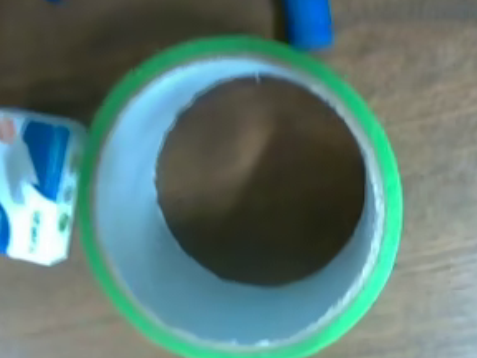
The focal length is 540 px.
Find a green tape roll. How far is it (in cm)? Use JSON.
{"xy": [232, 325], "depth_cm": 15.8}
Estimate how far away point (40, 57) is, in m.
0.210
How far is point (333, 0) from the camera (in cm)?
18.9
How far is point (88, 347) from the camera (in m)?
0.205
